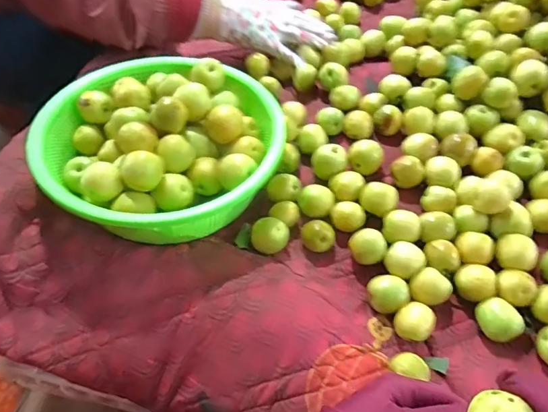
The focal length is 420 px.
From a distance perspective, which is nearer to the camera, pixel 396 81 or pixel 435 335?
pixel 435 335

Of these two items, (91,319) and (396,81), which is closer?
(91,319)

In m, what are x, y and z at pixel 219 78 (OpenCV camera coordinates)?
(-0.067, -0.158, 0.529)

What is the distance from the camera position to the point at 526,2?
576 mm

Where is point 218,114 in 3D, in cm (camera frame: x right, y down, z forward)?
(-6.2, -10.2, 47.5)

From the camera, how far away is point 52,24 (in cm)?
56.3

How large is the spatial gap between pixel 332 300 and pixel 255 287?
81mm

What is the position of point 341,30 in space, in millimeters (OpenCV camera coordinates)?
(108, -276, 670)

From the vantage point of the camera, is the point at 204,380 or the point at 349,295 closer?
the point at 204,380

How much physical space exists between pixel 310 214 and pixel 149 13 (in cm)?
35.5

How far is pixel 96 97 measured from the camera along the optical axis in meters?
0.497

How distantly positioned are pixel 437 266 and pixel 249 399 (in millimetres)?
234

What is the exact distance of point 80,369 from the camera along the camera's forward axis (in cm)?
42.3

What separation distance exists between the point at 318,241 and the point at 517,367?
0.230 meters

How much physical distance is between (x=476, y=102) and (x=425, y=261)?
235mm

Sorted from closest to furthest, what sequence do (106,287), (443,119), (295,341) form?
(295,341) < (106,287) < (443,119)

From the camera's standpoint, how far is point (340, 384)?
14.96 inches

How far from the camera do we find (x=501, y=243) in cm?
43.3

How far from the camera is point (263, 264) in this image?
1.462 feet

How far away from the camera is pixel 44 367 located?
0.431 metres

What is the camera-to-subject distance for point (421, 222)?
0.454 meters

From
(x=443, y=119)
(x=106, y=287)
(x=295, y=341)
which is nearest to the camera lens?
(x=295, y=341)

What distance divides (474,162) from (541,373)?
0.785 ft
